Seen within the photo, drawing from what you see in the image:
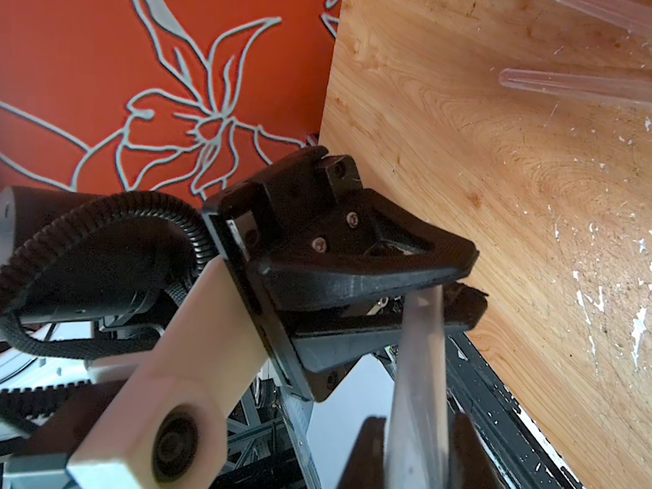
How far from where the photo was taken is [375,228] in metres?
0.189

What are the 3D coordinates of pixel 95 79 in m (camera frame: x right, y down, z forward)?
(-0.274, -0.194, 0.573)

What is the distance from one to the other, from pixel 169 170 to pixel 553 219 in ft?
1.818

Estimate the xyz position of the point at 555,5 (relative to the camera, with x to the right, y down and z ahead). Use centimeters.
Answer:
(16.8, -16.5, 26.5)

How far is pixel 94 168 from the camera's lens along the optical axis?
634 millimetres

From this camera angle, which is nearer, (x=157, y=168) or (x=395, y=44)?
(x=395, y=44)

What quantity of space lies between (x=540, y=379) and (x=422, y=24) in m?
0.339

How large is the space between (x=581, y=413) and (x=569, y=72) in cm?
23.5

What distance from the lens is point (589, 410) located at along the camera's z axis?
0.920 ft

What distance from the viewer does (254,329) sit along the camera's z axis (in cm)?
20.0

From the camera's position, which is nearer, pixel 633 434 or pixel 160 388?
pixel 160 388

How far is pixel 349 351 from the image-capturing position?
0.176 metres

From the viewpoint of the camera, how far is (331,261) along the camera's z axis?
161 mm

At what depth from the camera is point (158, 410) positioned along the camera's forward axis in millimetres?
140

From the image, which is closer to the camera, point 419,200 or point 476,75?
point 476,75

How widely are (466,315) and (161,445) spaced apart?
0.104m

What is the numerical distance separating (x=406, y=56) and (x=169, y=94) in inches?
13.36

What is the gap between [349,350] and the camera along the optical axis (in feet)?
0.576

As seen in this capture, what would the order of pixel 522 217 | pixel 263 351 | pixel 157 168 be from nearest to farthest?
pixel 263 351
pixel 522 217
pixel 157 168

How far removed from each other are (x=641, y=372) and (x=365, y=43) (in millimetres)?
450

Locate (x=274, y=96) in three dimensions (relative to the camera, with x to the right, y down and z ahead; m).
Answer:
(-0.073, -0.215, 0.659)

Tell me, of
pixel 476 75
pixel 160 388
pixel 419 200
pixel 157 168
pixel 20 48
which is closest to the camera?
pixel 160 388

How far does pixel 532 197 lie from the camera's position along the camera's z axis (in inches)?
11.99
